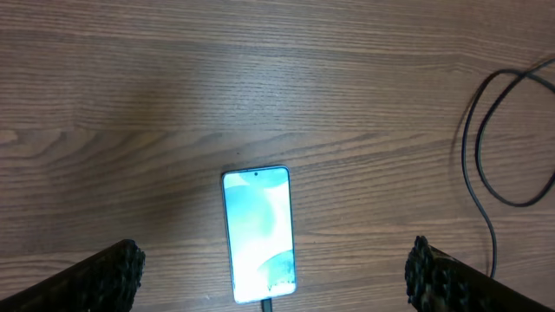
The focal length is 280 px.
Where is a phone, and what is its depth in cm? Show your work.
Location: (257, 193)
Opposite edges: (228, 237), (292, 231)
Apparent size = sqrt((292 - 228)^2 + (237 - 231)^2) = 64 px
Physical size: about 7.3 cm
Depth = focal length * physical size / apparent size = 280 * 7.3 / 64 = 31.9 cm
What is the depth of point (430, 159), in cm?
37.1
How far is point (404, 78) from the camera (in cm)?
34.5
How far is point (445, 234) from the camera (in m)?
0.395
